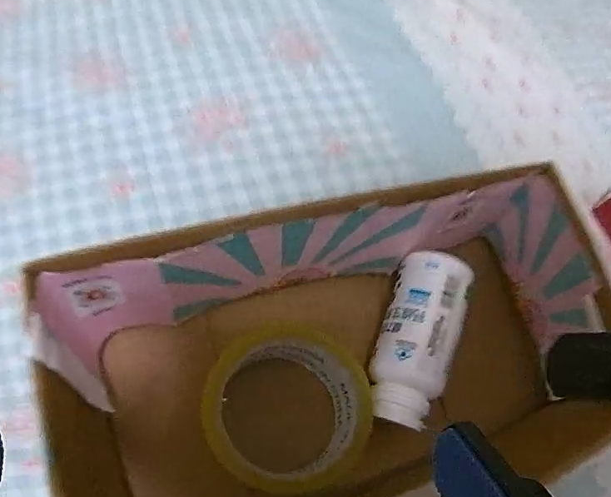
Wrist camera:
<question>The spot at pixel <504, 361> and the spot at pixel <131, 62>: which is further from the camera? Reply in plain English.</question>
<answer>The spot at pixel <131, 62>.</answer>
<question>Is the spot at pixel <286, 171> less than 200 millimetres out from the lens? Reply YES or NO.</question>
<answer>NO</answer>
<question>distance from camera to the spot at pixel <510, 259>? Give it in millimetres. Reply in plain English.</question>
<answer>The depth is 358 millimetres.</answer>
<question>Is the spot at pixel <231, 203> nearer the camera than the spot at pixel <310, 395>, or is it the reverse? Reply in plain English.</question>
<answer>Looks like the spot at pixel <310, 395>.</answer>
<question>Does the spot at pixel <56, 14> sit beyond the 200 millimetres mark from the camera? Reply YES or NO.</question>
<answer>YES</answer>
